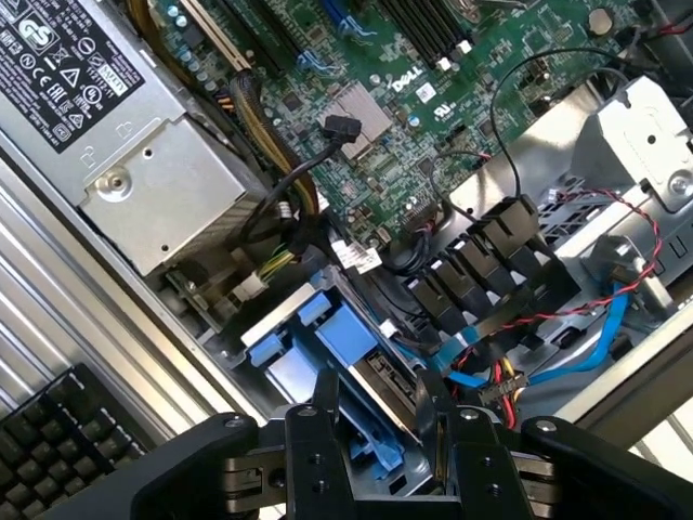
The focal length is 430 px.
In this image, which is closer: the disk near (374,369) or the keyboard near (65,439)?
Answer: The disk
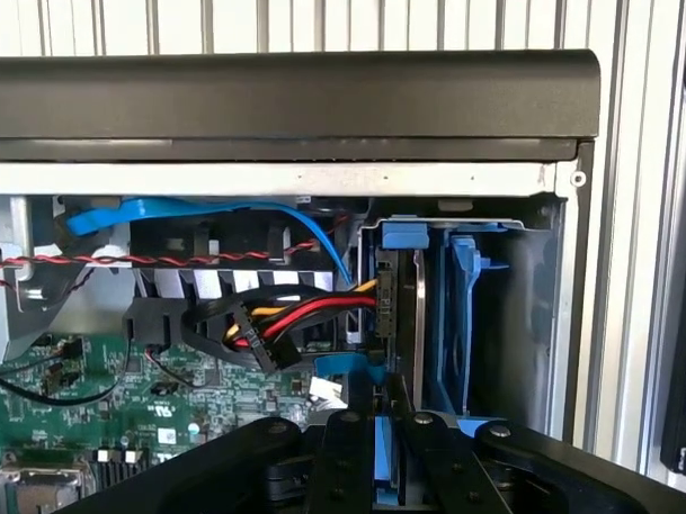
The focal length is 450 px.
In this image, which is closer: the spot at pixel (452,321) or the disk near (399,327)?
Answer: The disk near (399,327)
